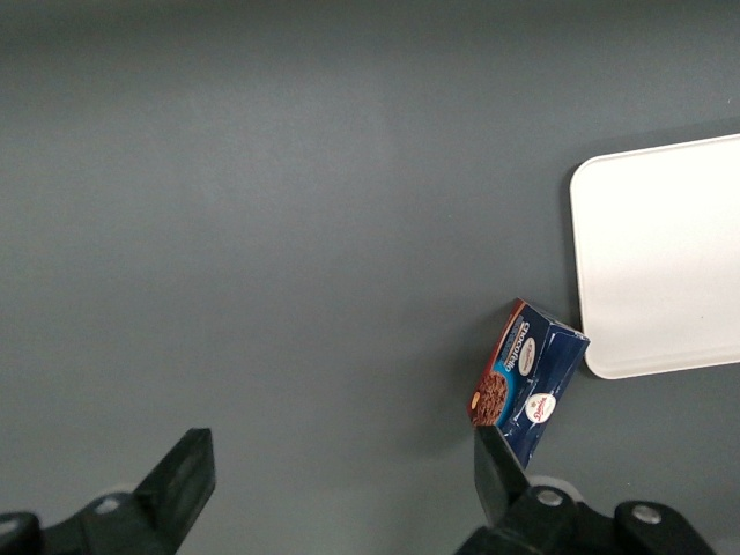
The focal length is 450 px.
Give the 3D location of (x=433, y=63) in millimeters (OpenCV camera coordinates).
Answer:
(66, -245, 496)

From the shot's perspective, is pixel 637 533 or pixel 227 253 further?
pixel 227 253

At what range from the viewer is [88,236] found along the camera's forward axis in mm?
536

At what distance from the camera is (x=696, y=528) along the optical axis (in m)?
0.60

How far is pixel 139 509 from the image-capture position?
0.340 ft

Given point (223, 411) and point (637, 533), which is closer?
point (637, 533)

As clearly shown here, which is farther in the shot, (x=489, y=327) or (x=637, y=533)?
(x=489, y=327)

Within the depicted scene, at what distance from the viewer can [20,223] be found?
53.4 cm

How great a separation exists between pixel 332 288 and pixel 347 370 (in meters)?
0.11

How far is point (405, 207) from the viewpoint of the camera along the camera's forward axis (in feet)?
1.73

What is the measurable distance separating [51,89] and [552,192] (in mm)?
585

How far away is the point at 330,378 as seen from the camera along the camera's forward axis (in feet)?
1.87

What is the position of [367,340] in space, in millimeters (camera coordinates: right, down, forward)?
(-8, 71, 560)

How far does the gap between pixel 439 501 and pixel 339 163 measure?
0.46 metres

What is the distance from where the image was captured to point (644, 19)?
0.49 metres

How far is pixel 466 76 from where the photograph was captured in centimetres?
49.9

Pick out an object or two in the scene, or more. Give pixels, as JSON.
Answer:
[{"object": "box", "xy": [531, 380]}]

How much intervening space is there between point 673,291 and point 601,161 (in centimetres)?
18.2
